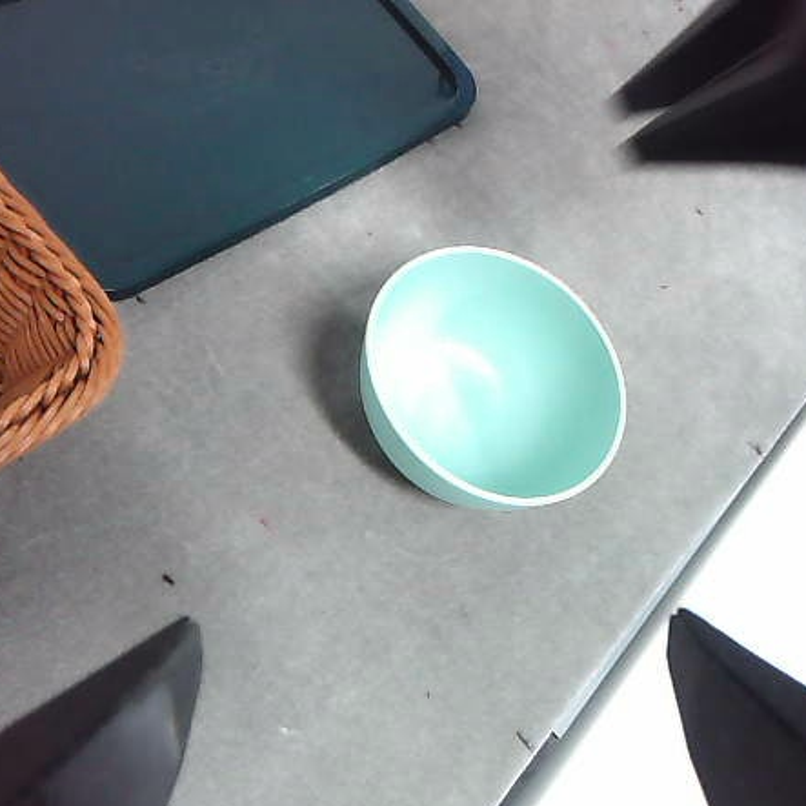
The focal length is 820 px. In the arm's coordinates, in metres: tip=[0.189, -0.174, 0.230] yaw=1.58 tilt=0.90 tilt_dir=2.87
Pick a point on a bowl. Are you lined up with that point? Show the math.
Bowl: at (493, 375)
Going straight down, the gripper lands at: (251, 783)
Error right in the image ≈ 0.101 m
Error up in the image ≈ 0.190 m
Image right, in the arm's axes = (cos(yaw), sin(yaw)) = (cos(1.58), sin(1.58)) = (-0.009, 1.000)
Image up, in the arm's axes = (-sin(yaw), cos(yaw)) = (-1.000, -0.009)
Move = error right × image right + error up × image up = 0.101 × (-0.009, 1.000) + 0.190 × (-1.000, -0.009) = (-0.191, 0.099) m
Target = tip + move = (0.189, -0.174) + (-0.191, 0.099) = (-0.002, -0.075) m
Length of the move = √((-0.191)² + 0.099²) = 0.215 m
Lined up (within 0.02 m)? 0.215 ≥ 0.02, so no
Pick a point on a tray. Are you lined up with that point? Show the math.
Tray: at (170, 126)
Going straight down, the gripper lands at: (251, 783)
Error right in the image ≈ -0.068 m
Error up in the image ≈ 0.282 m
Image right, in the arm's axes = (cos(yaw), sin(yaw)) = (cos(1.58), sin(1.58)) = (-0.009, 1.000)
Image up, in the arm's axes = (-sin(yaw), cos(yaw)) = (-1.000, -0.009)
Move = error right × image right + error up × image up = -0.068 × (-0.009, 1.000) + 0.282 × (-1.000, -0.009) = (-0.281, -0.071) m
Target = tip + move = (0.189, -0.174) + (-0.281, -0.071) = (-0.092, -0.245) m
Length of the move = √((-0.281)² + (-0.071)²) = 0.290 m
Lined up (within 0.02 m)? 0.290 ≥ 0.02, so no
